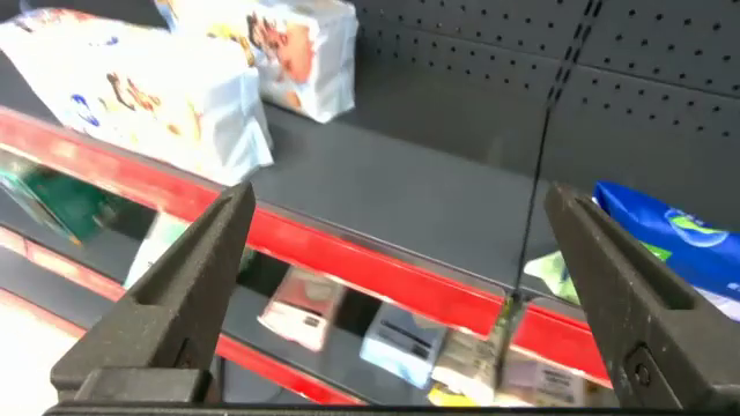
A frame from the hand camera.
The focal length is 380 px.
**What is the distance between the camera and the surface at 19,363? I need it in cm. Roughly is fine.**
about 114 centimeters

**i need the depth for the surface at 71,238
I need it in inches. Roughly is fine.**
about 31 inches

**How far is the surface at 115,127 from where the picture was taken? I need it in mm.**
about 319 millimeters

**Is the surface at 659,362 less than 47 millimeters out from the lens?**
no

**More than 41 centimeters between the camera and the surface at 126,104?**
no

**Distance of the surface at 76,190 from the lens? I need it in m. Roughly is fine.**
about 0.75 meters

